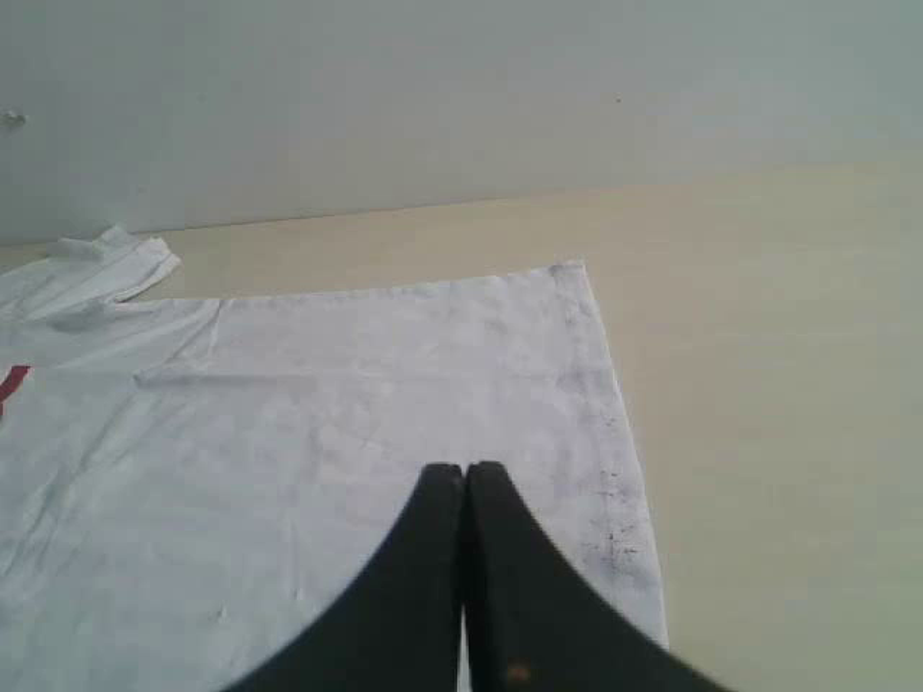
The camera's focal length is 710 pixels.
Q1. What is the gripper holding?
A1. The gripper doesn't appear to be holding anything.

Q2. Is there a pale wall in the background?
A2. Yes, there is a pale wall in the background.

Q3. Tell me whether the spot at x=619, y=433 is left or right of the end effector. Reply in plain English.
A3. Right!

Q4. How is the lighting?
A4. Dim but even

